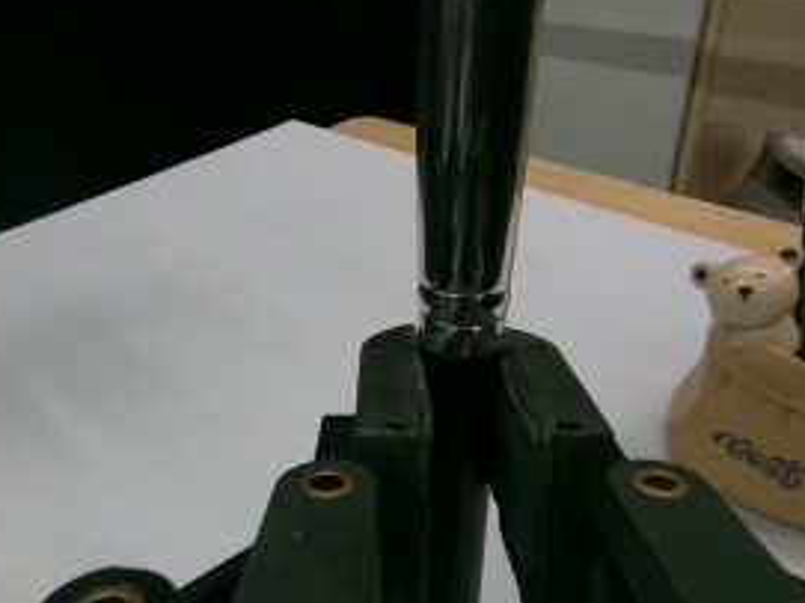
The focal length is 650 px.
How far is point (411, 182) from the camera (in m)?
0.526
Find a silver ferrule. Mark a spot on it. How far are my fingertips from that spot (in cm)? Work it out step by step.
Where the fingertips would meet: pixel (447, 378), depth ~ 11.2 cm
Silver ferrule: pixel (479, 230), depth ~ 7.1 cm
Ahead = object depth - fingertip depth = 7.1 - 11.2 = -4.1 cm
Right of the fingertips ~ 0.0 cm
Down from the fingertips ~ -1.9 cm
Distance = sqrt(ahead**2 + right**2 + down**2) = sqrt((-4.1)**2 + 0.0**2 + (-1.9)**2) = 4.5 cm
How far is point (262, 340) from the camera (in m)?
0.369
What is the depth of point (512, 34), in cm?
6.2
